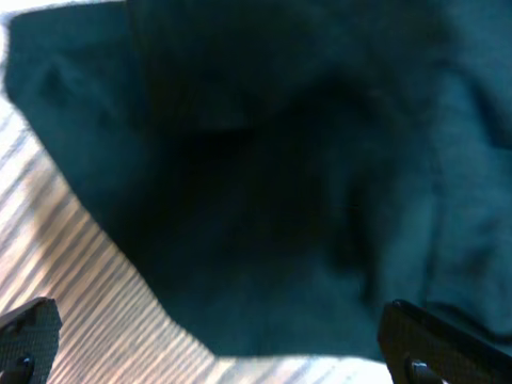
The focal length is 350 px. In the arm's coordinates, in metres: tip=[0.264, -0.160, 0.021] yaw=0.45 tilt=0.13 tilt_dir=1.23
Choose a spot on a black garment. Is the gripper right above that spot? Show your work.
Black garment: at (303, 145)
Going straight down, the gripper lands at: (210, 259)
Gap right in the image: about 0.032 m
Gap up in the image: about 0.040 m
Image right, in the arm's axes = (cos(yaw), sin(yaw)) = (cos(0.45), sin(0.45)) = (0.900, 0.435)
Image up, in the arm's axes = (-sin(yaw), cos(yaw)) = (-0.435, 0.900)
Move = gap right * image right + gap up * image up = 0.032 * (0.900, 0.435) + 0.040 * (-0.435, 0.900) = (0.011, 0.050) m
Goal = tip + move = (0.264, -0.160) + (0.011, 0.050) = (0.275, -0.110) m
Length of the move = sqrt(0.011^2 + 0.050^2) = 0.051 m
Lined up (within 0.02 m)? 0.051 >= 0.02, so no
